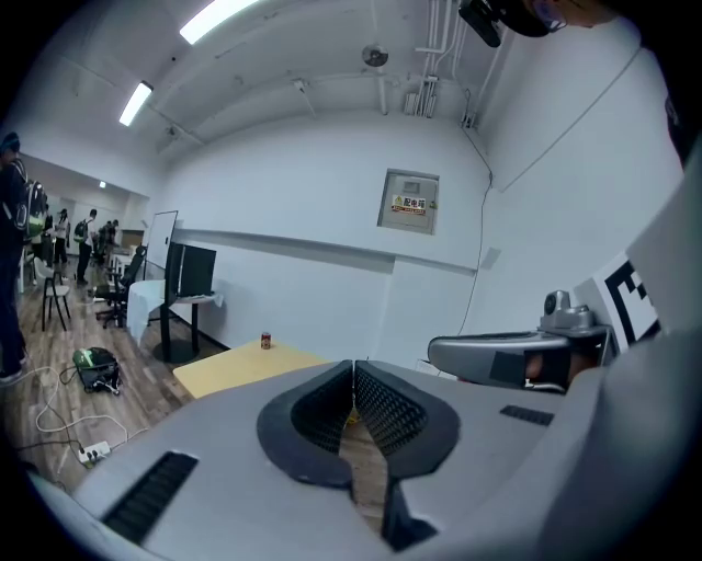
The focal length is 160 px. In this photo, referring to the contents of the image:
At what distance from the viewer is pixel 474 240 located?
1140mm

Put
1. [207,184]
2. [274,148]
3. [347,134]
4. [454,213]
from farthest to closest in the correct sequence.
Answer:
[207,184] → [274,148] → [347,134] → [454,213]

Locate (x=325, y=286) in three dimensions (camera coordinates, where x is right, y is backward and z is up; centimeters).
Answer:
(-23.8, -148.6, -7.3)

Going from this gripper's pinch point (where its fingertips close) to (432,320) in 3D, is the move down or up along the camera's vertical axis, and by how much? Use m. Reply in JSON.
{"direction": "down", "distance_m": 0.283}

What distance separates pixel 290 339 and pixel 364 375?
1643 mm

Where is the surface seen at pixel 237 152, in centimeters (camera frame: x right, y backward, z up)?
(-154.1, -164.9, 170.7)

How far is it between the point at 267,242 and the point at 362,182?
113.5 centimetres

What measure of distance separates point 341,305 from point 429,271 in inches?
31.27

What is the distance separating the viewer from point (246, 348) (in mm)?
763

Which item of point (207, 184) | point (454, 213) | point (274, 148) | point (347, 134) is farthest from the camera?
point (207, 184)

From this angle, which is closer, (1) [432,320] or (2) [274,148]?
(1) [432,320]

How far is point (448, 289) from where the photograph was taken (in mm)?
1217

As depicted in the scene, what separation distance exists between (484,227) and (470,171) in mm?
560

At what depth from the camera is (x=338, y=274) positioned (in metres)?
1.473

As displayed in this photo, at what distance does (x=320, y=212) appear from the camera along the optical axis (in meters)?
1.378

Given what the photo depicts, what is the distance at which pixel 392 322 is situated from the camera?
4.203ft

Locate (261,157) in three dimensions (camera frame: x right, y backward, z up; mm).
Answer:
(-1063, -1557, 1441)

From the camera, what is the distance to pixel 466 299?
3.886ft

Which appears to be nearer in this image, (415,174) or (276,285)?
(415,174)

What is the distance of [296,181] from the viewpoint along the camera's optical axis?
1.445 meters

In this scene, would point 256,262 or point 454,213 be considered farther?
point 256,262

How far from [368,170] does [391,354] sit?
1.611m

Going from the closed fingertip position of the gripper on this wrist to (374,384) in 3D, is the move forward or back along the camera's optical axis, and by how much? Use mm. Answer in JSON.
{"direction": "back", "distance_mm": 30}

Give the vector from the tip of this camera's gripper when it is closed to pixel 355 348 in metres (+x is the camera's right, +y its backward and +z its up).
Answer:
(0.032, -1.295, -0.576)

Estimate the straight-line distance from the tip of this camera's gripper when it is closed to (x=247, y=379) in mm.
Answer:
702

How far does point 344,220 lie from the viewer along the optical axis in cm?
133.6

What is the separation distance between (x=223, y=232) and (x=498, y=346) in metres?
2.413
